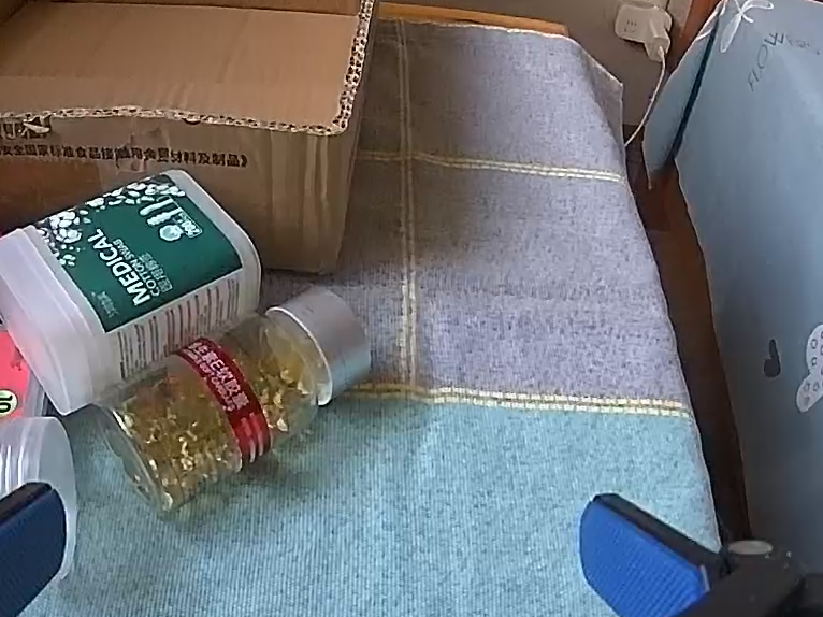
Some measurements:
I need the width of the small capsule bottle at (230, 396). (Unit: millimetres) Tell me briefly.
44 mm
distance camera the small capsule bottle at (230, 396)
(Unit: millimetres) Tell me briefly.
Estimated at 259 mm.
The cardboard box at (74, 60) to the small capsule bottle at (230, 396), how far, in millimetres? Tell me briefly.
Looks like 293 mm.
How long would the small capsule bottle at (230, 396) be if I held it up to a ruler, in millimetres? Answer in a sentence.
It's about 96 mm long.
